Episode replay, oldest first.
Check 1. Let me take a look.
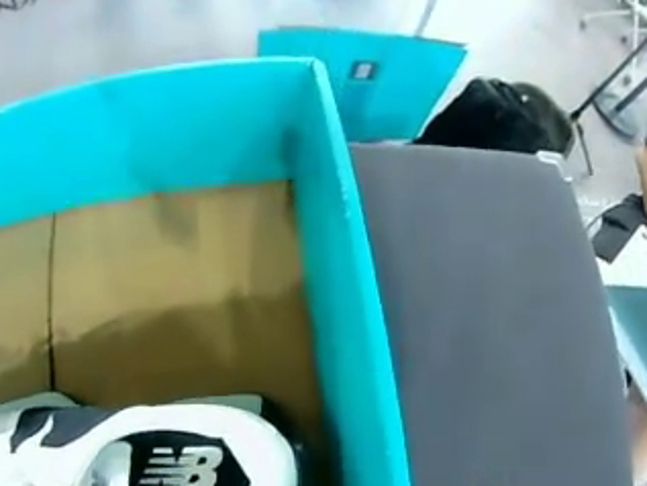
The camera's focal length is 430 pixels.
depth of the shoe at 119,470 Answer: Approximately 181 mm.
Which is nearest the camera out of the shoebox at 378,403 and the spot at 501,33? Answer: It's the shoebox at 378,403.
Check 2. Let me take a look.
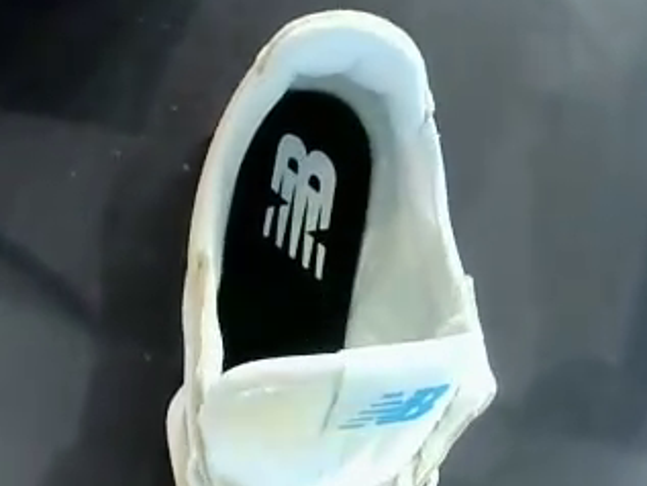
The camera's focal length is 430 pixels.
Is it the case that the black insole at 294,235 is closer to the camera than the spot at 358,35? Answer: No
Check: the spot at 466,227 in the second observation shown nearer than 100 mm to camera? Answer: No
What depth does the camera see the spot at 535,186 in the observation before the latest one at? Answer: It's 432 mm away.
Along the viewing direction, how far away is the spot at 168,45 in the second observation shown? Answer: It's about 217 mm away.
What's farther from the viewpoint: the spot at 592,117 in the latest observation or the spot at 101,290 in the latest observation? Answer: My answer is the spot at 592,117 in the latest observation.
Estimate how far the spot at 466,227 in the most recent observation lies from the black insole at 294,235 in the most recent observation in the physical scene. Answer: 105 mm
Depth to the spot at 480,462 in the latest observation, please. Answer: Looks like 230 mm.
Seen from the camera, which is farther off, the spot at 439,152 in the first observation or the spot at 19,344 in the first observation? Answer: The spot at 439,152 in the first observation is more distant.
